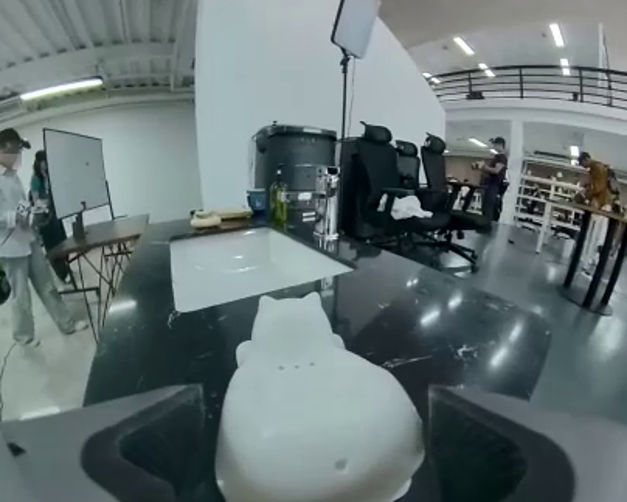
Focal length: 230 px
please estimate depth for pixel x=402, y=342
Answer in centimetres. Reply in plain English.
In camera coordinates, pixel x=402, y=342 has a depth of 22.4 centimetres.
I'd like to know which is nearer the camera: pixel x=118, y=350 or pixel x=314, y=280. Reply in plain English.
Weighing pixel x=118, y=350 against pixel x=314, y=280 for camera distance, the nearer is pixel x=118, y=350.
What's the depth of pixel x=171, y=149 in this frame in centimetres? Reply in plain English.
Along the camera's viewing axis, pixel x=171, y=149 is 380.3 centimetres out.
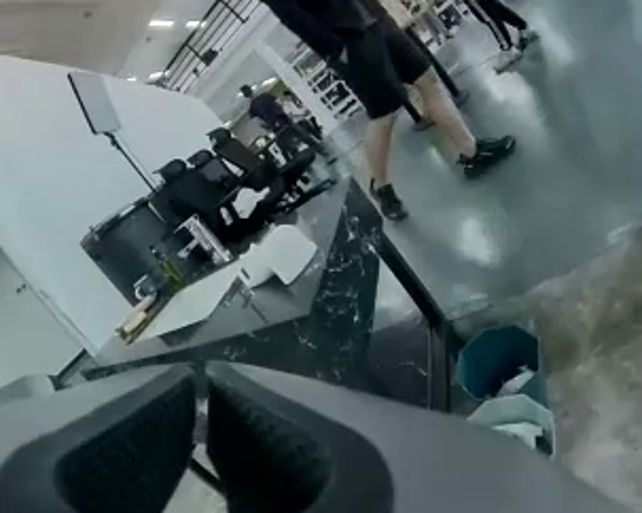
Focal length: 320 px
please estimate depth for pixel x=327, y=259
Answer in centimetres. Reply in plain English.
In camera coordinates, pixel x=327, y=259 has a depth of 57.0 centimetres.
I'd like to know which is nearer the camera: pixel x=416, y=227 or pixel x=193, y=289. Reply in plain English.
Weighing pixel x=416, y=227 against pixel x=193, y=289 for camera distance, the nearer is pixel x=193, y=289.
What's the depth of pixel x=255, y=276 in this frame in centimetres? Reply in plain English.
Along the camera's viewing axis, pixel x=255, y=276 is 65.3 centimetres out.
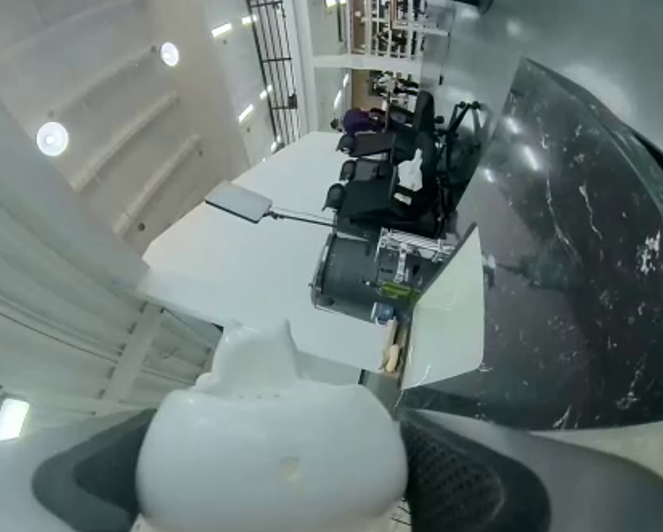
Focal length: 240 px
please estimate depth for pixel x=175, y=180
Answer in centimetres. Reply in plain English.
In camera coordinates, pixel x=175, y=180 has a depth of 555.1 centimetres.
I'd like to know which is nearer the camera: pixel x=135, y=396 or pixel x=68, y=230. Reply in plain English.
Weighing pixel x=135, y=396 against pixel x=68, y=230 for camera distance, the nearer is pixel x=68, y=230.
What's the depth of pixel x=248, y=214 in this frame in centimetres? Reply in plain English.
Along the camera's viewing axis, pixel x=248, y=214 is 153.2 centimetres out.
